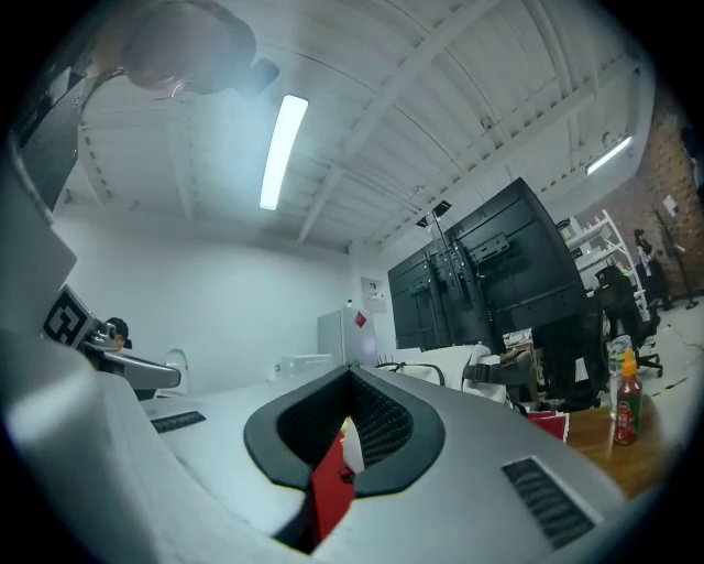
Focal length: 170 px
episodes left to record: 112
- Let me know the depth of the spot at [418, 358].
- 0.40 metres.
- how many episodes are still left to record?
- 112 episodes
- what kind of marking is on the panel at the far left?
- It has a blocky black and white square marker, like a fiducial tag.
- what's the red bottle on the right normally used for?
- Adding hot sauce to food
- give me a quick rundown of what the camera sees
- A fisheye view of a workshop or office-like room with white walls, a beamed white ceiling and bright strip lights. A grey gripper body with a black textured opening fills the foreground, with something red and pale in the opening. Behind it are the back of a large black screen on a stand, a light grey cabinet, shelving, and a wooden surface with a sauce bottle on it.
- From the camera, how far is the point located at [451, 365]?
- 0.28 metres.
